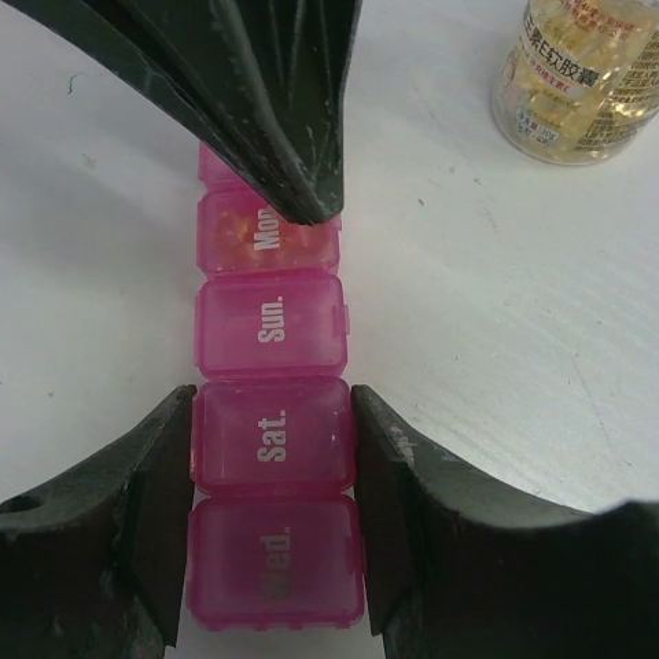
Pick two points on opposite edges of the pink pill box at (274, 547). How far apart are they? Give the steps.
Actual size ~ 2.7 cm
Endpoints: (273, 500), (276, 625)
Size in pixels = sqrt((276 - 273)**2 + (625 - 500)**2) = 125 px
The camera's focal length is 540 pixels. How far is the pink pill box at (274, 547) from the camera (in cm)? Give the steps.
Distance from the camera = focal length * actual size / size in pixels = 540 * 2.7 / 125 = 11.7 cm
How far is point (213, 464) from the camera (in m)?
0.128
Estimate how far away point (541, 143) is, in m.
0.172
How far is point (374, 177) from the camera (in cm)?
18.1
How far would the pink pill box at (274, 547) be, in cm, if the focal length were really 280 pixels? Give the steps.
Distance from the camera = focal length * actual size / size in pixels = 280 * 2.7 / 125 = 6.0 cm
